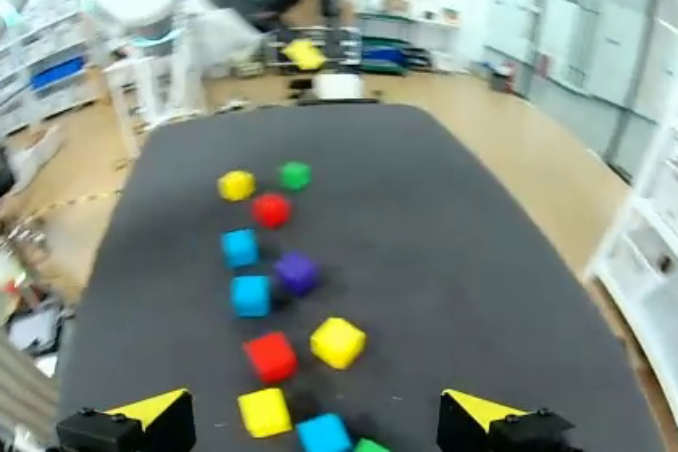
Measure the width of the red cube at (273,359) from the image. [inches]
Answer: 1.4 inches
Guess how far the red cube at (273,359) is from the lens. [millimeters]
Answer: About 288 millimeters.
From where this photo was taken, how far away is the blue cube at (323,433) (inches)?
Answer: Close to 9.7 inches.
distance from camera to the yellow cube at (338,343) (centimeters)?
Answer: The yellow cube at (338,343) sits about 30.1 centimeters away.
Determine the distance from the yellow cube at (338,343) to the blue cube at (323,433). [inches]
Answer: It comes to 3.3 inches.
